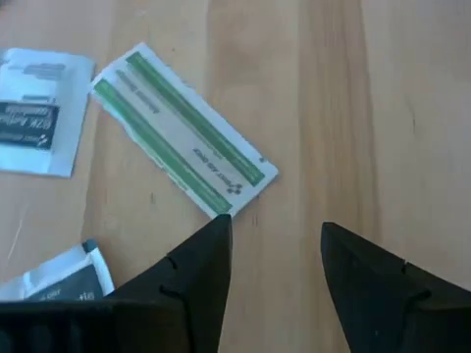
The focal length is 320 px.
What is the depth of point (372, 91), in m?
0.15
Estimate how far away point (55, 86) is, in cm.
14.2
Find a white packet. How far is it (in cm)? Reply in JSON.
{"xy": [20, 127], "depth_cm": 13.8}
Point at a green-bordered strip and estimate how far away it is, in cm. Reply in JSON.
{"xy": [207, 131], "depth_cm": 14.0}
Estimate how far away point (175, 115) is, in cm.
14.2
